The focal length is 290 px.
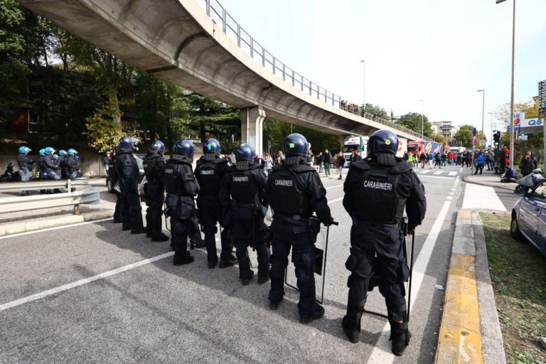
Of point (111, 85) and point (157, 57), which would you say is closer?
point (157, 57)

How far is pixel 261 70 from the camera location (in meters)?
18.0

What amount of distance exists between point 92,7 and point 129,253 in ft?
23.8

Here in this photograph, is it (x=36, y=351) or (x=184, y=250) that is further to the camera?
(x=184, y=250)

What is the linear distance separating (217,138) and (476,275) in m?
33.3

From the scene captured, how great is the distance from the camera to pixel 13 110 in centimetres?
2197

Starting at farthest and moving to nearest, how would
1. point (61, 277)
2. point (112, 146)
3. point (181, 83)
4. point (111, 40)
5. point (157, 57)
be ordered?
point (112, 146), point (181, 83), point (157, 57), point (111, 40), point (61, 277)

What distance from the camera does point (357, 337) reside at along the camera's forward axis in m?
2.62

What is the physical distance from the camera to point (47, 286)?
3617mm

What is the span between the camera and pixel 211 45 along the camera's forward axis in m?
13.4

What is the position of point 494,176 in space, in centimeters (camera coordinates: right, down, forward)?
(1468, -35, 1933)

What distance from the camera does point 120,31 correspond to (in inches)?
369

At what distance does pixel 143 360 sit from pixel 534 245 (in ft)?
17.7

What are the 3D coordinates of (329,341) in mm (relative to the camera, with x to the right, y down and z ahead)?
(508, 1435, 2621)

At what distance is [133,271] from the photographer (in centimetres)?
409

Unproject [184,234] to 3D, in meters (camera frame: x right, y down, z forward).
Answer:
(-1.33, 0.79, 4.39)

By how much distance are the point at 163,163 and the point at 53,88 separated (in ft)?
76.3

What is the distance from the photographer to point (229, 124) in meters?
33.6

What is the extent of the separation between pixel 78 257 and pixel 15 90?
2099cm

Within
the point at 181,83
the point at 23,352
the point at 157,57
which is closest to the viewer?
the point at 23,352

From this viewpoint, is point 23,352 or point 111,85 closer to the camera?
point 23,352

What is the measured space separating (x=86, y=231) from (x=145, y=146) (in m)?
25.9

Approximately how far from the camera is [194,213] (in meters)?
4.63
